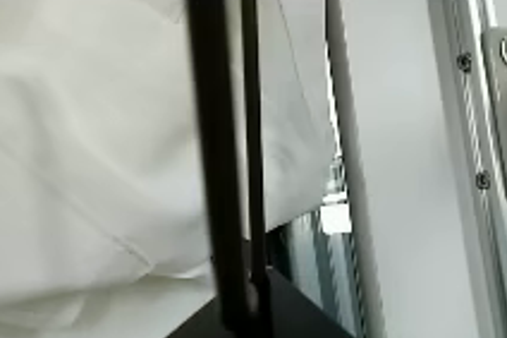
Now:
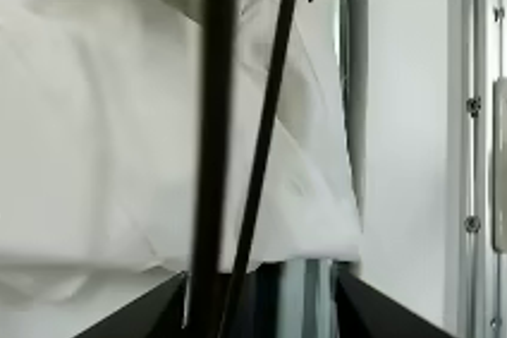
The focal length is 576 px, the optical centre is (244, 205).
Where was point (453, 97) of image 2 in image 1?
[441, 56]
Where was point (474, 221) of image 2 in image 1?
[485, 177]
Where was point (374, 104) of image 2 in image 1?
[360, 79]
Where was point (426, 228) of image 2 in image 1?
[436, 193]
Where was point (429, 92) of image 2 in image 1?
[415, 56]
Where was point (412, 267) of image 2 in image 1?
[427, 233]
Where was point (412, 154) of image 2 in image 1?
[408, 121]
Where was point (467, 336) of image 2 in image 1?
[497, 294]
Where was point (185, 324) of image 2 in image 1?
on the gripper
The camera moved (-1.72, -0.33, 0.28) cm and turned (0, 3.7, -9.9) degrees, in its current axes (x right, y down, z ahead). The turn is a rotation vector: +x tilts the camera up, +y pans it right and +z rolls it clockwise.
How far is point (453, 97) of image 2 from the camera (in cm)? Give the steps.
Match in image 1: (441, 56)
Lens distortion: small
Corrected for the turn = (441, 56) rotated by (0, -3.7, 9.9) degrees = (422, 91)
Parallax in x = 422 - 453 = -31 px
Pixels from centre = 422 - 244 = 178 px
Depth = (focal length * move right - pixels from centre * move ahead) / parallax = (576 * (-1.72) - 178 * 0.28) / (-31) = (-990.72 - 49.84) / (-31) = -1040.56 / (-31) = 33.6 cm
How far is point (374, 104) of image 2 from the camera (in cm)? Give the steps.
Match in image 1: (360, 79)
Lens distortion: small
Corrected for the turn = (360, 79) rotated by (0, -3.7, 9.9) degrees = (342, 99)
Parallax in x = 342 - 374 = -32 px
Pixels from centre = 342 - 244 = 98 px
Depth = (focal length * move right - pixels from centre * move ahead) / parallax = (576 * (-1.72) - 98 * 0.28) / (-32) = (-990.72 - 27.44) / (-32) = -1018.16 / (-32) = 31.8 cm
